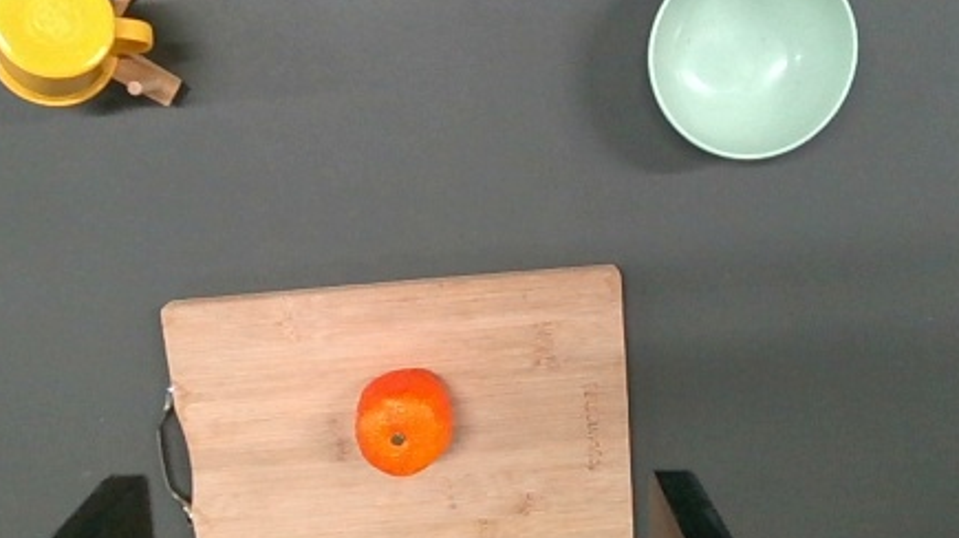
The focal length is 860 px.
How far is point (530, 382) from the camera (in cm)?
62.3
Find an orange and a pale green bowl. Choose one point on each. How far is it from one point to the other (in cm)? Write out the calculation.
Orange: at (404, 422), depth ≈ 56.6 cm
Pale green bowl: at (752, 42), depth ≈ 58.1 cm
Offset across the image ≈ 34.7 cm
Depth offset = 58.1 - 56.6 = 1.5 cm
Distance = sqrt(offset across the image^2 + depth offset^2) = sqrt(34.7^2 + 1.5^2) = 34.7 cm
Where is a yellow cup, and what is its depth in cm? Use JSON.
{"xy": [58, 40], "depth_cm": 48.4}
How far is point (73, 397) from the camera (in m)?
0.64
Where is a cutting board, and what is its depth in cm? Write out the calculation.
Location: (528, 499)
Edges: (190, 452), (627, 417)
Span in pixels = sqrt((627 - 190)^2 + (452 - 417)^2) = 438 px
Actual span ≈ 32.4 cm
Depth = focal length * actual span / span in pixels = 860 * 32.4 / 438 = 63.6 cm
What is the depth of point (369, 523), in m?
0.64
